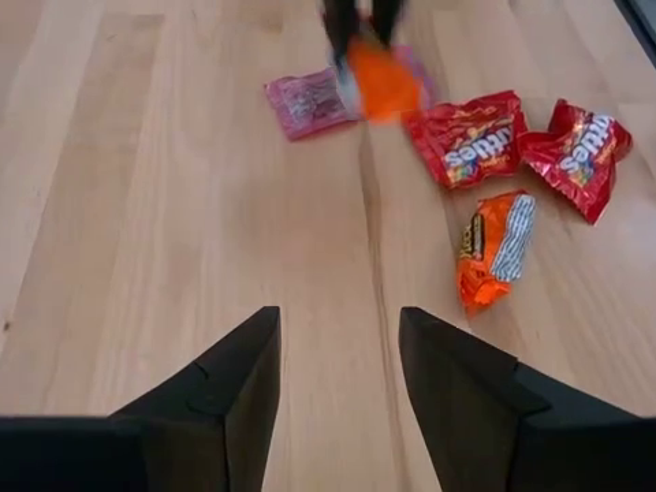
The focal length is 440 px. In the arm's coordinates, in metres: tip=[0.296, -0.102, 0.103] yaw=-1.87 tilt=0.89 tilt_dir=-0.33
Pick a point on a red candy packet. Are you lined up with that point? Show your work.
Red candy packet: at (571, 155)
Where the gripper would land if lowered straight down: (320, 415)
Error right in the picture: about 0.155 m
Error up in the picture: about 0.147 m
Picture right, in the arm's axes = (cos(yaw), sin(yaw)) = (cos(-1.87), sin(-1.87)) = (-0.295, -0.956)
Picture up, in the arm's axes = (-sin(yaw), cos(yaw)) = (0.956, -0.295)
Move = error right * picture right + error up * picture up = 0.155 * (-0.295, -0.956) + 0.147 * (0.956, -0.295) = (0.095, -0.192) m
New position = tip + move = (0.296, -0.102) + (0.095, -0.192) = (0.391, -0.294) m
Length of the move = sqrt(0.095^2 + (-0.192)^2) = 0.214 m
Lined up (within 0.02 m)? 0.214 >= 0.02, so no
